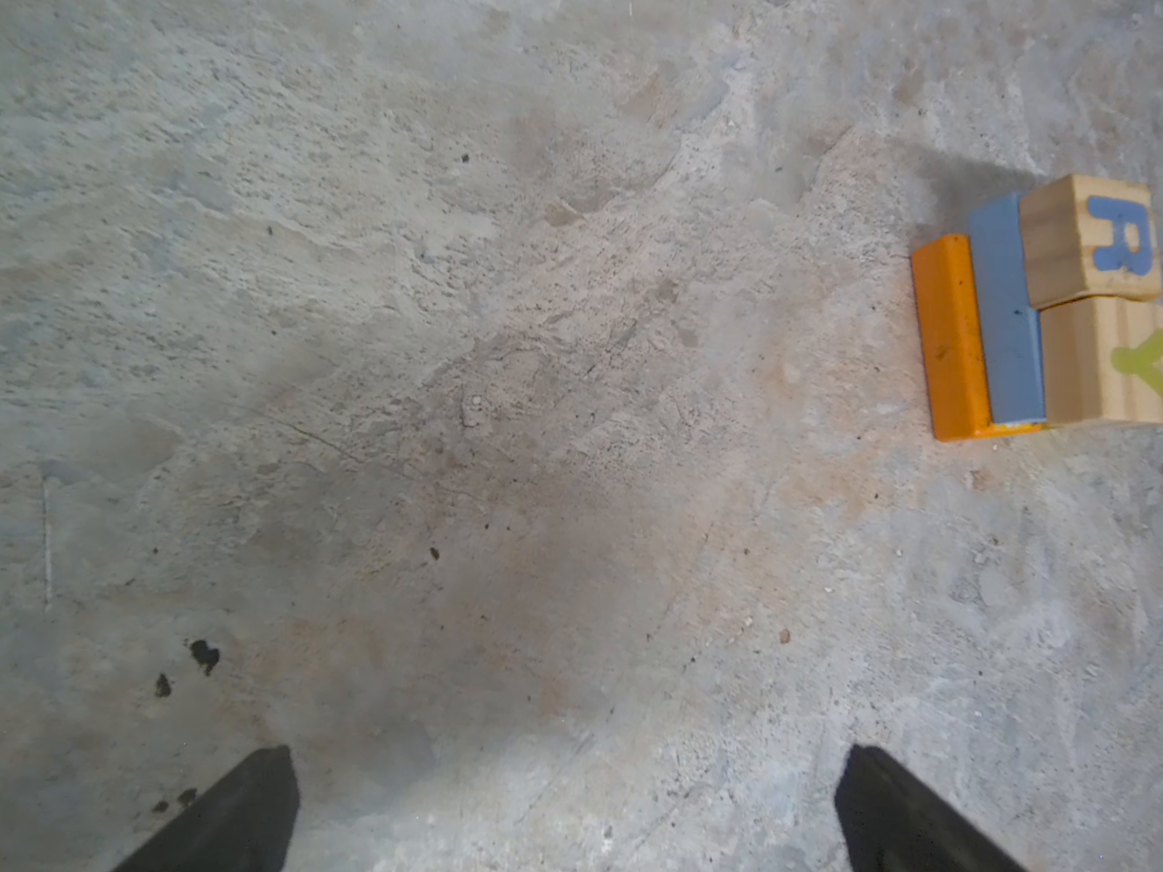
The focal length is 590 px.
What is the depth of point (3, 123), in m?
0.120
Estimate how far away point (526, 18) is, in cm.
15.7
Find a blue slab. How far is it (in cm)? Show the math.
Location: (996, 222)
Opposite edges: (993, 202), (1022, 423)
Size in pixels = √((1022 - 993)² + (423 - 202)²) = 223 px
True size ≈ 6.1 cm
Distance from the camera = focal length · true size / size in pixels = 590 · 6.1 / 223 = 16.1 cm
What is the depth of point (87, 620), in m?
0.116
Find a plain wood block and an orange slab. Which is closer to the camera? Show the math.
Plain wood block: pixel (1089, 241), depth ≈ 15.1 cm
Orange slab: pixel (949, 321), depth ≈ 17.9 cm
Compare the depths: 15.1 < 17.9
Closer to the camera: plain wood block
